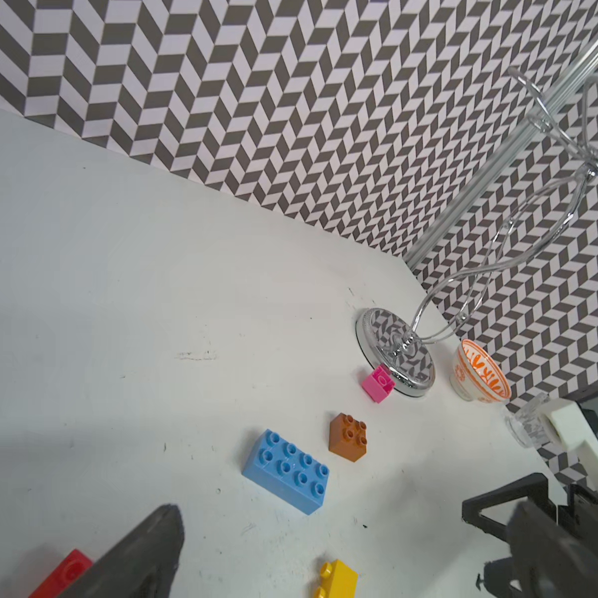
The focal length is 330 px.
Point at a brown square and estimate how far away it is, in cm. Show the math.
Location: (348, 436)
Edges: (329, 436), (366, 438)
Apparent size = sqrt((366 - 329)**2 + (438 - 436)**2) = 37 px
Physical size ~ 3.7 cm
Depth = focal length * physical size / apparent size = 330 * 3.7 / 37 = 33.0 cm
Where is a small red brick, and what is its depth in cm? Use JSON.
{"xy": [63, 571], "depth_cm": 15.9}
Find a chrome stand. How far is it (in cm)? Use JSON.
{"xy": [395, 351], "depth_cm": 48.6}
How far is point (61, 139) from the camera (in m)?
0.36
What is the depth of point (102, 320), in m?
0.27
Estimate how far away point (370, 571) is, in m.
0.27
